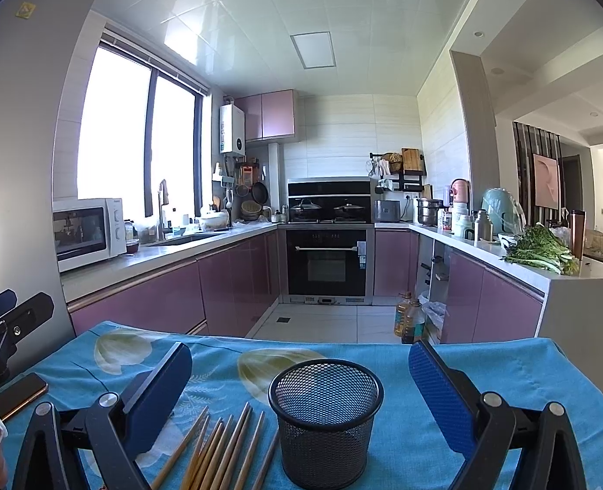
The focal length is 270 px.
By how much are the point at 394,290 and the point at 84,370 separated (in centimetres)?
249.3

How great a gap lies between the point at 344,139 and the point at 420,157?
881mm

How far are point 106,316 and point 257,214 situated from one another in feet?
7.685

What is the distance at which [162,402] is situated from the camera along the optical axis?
0.073 metres

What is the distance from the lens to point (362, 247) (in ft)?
7.947

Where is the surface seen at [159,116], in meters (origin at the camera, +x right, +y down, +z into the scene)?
(-1.137, -1.077, 1.777)

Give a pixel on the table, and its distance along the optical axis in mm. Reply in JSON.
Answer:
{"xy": [514, 361], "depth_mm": 292}

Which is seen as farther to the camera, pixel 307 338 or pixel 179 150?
pixel 179 150

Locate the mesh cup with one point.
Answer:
(325, 422)

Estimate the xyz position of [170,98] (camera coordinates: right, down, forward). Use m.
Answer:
(-1.119, -1.301, 1.868)

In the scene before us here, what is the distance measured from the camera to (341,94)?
9.110 feet

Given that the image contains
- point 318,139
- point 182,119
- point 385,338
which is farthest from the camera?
point 318,139

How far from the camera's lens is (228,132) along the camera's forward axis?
2466mm

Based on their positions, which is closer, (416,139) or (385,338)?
(385,338)

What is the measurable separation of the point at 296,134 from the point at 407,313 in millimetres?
2101

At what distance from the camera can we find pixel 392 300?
245.1cm

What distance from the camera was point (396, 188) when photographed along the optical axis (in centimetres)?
277.2

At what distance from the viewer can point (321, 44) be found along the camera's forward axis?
5.590ft

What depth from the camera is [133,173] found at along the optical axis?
1.551m
